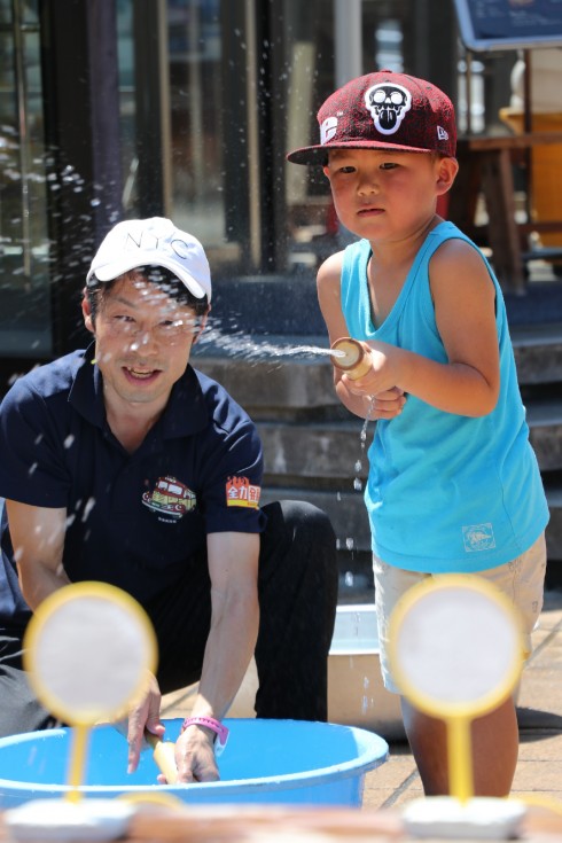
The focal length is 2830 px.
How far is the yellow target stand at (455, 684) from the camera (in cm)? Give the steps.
Opposite edges: (455, 575), (455, 839)
True size ≈ 22.6 cm
Apparent size = 839 − 575 = 264 px
Distance from the camera = focal length × true size / apparent size = 2830 × 22.6 / 264 = 242.3 cm
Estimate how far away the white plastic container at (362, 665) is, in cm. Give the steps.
Opposite edges: (369, 603), (373, 731)
True size ≈ 28.9 cm
Apparent size = √((373 − 369)² + (731 − 603)²) = 128 px
Distance from the camera = focal length × true size / apparent size = 2830 × 28.9 / 128 = 639.0 cm
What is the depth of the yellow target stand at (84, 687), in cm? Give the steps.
Opposite edges: (92, 582), (68, 842)
True size ≈ 24.0 cm
Apparent size = √((92 − 68)² + (842 − 582)²) = 261 px
Distance from the camera = focal length × true size / apparent size = 2830 × 24.0 / 261 = 260.2 cm
